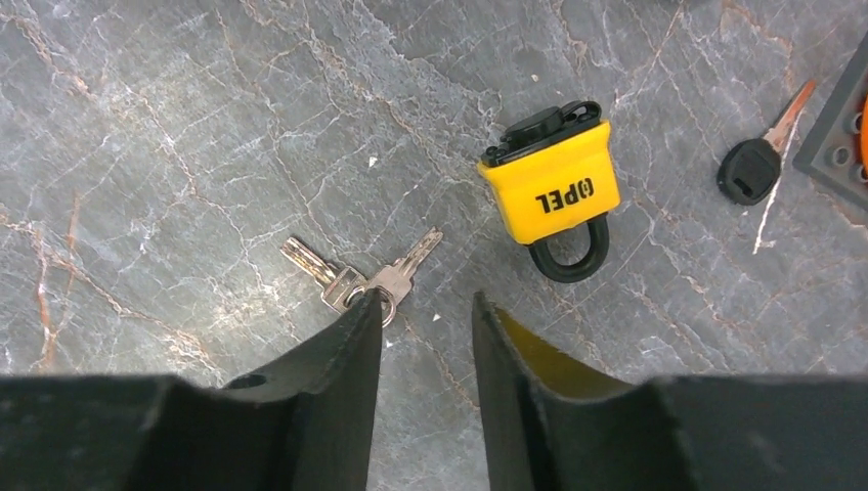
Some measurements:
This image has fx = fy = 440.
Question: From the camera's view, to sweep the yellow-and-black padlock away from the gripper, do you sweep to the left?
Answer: no

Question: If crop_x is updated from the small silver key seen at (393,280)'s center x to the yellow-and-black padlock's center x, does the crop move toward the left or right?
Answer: right

